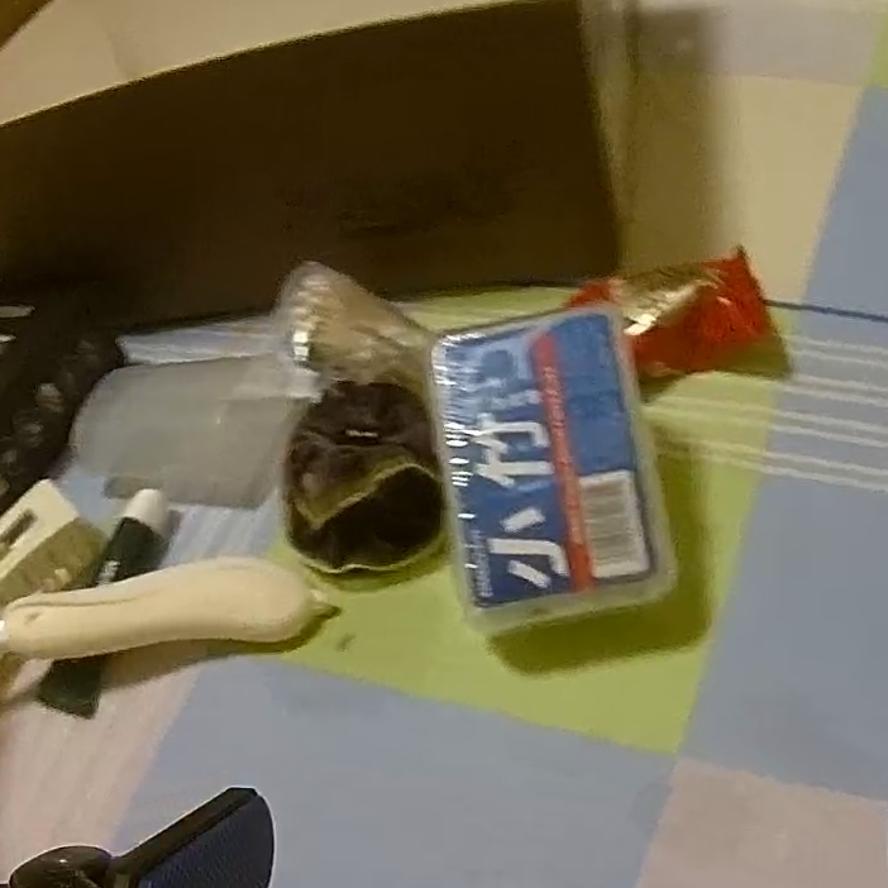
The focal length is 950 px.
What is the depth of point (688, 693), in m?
0.250
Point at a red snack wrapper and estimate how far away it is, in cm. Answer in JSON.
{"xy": [693, 315], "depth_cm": 30.2}
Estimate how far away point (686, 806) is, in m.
0.233
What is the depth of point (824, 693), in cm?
24.4
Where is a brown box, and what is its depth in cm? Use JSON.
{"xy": [383, 70], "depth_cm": 27.4}
